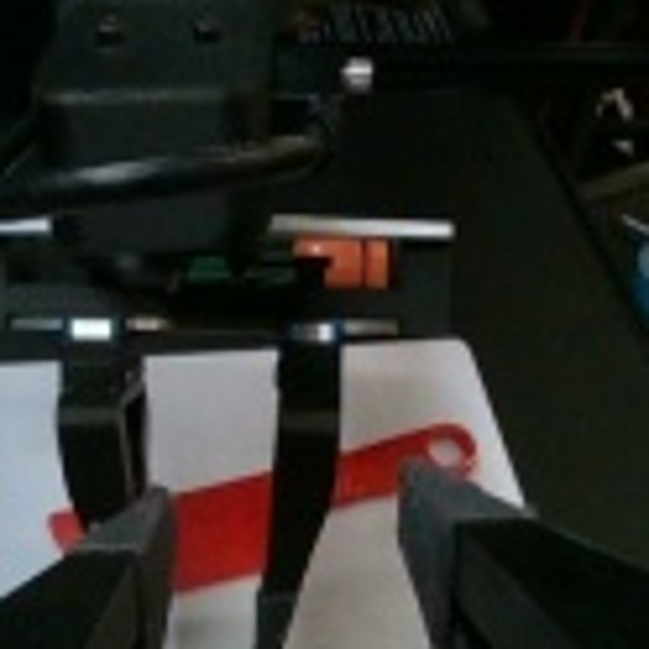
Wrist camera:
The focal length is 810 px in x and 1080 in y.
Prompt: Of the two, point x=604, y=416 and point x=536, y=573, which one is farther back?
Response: point x=604, y=416

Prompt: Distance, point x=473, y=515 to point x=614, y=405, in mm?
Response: 273

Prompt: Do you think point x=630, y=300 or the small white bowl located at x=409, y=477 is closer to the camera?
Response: not in this picture

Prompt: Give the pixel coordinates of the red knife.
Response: x=227, y=531

